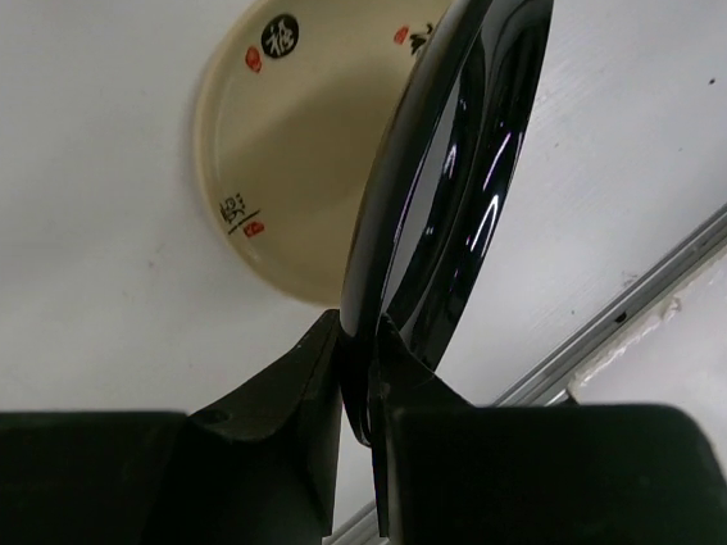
Work out which of the cream plate at (300, 132) and the black plate at (454, 171) is closer to the camera.
black plate
Taking depth into account, what's the distance between the surface at (66, 453) and the cream plate at (300, 132) (millimeters)? Number only.
203
The black plate at (454, 171) from the surface at (239, 164), distance (millimeters)? Number only.
102
Need the farther of the surface at (313, 139) and the surface at (37, 167) from the camera.
surface at (313, 139)
Taking depth into account, what's the distance between the surface at (622, 200) and the surface at (312, 140) (millimeters)? Number only.
201
what depth is the surface at (239, 164) at
[millimeters] Number only.
218
Camera distance of the surface at (457, 13) (millimeters)? Number only.
95
